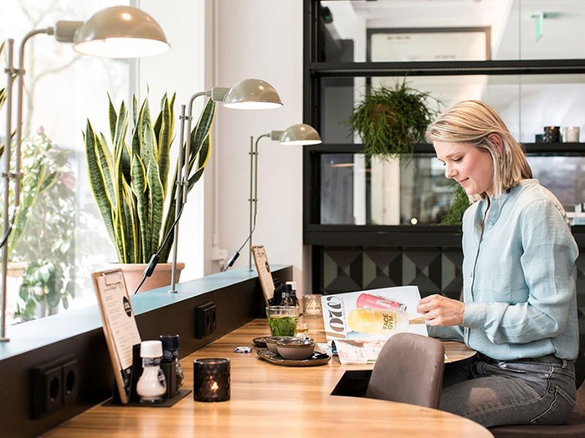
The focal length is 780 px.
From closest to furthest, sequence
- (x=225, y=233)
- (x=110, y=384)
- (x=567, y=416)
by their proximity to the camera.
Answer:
1. (x=110, y=384)
2. (x=567, y=416)
3. (x=225, y=233)

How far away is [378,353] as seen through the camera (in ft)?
7.71

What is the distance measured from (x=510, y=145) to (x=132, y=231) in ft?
6.26

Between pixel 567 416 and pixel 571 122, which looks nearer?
pixel 567 416

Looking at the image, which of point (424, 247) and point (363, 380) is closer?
point (363, 380)

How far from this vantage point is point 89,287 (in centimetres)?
401

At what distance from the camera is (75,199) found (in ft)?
12.8

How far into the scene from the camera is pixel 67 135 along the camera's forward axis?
3807 mm

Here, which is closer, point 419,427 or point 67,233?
point 419,427

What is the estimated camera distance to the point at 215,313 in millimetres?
2667

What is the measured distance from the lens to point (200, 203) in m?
4.33

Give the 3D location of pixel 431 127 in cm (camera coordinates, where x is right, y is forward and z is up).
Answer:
(43, 240, 28)

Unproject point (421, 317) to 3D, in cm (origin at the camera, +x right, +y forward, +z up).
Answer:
(43, 256, -32)

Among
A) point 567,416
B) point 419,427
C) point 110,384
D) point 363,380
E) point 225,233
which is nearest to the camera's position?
point 419,427

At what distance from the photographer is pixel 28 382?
4.78 feet

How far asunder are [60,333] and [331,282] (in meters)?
3.14

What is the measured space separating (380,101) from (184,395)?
3.00 m

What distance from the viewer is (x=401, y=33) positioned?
4.57 metres

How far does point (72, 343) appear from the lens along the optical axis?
1632 mm

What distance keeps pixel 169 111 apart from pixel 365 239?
1410 millimetres

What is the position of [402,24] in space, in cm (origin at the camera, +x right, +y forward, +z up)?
(65, 458, 115)

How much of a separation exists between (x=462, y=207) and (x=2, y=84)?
2508 millimetres

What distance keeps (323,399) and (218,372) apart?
252 mm
